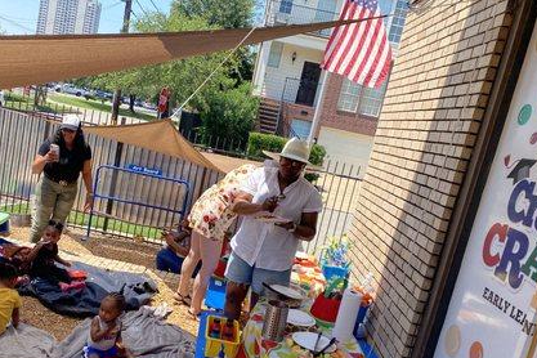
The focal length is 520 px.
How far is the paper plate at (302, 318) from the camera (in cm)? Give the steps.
Edges: (287, 314), (315, 324)
Physical size ≈ 18.9 cm
Size in the image = √((315 - 287)² + (324 - 314)²) = 30 px
Distance = focal length · physical size / size in the image = 520 · 18.9 / 30 = 327.6 cm
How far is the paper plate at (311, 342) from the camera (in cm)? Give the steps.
Edges: (291, 334), (330, 345)
Physical size ≈ 23.0 cm
Size in the image = √((330 - 291)² + (345 - 334)²) = 41 px
Distance = focal length · physical size / size in the image = 520 · 23.0 / 41 = 291.7 cm
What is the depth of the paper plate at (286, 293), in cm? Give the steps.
Edges: (265, 289), (304, 298)
Physical size ≈ 25.6 cm
Size in the image = √((304 - 265)² + (298 - 289)²) = 40 px
Distance = focal length · physical size / size in the image = 520 · 25.6 / 40 = 332.8 cm
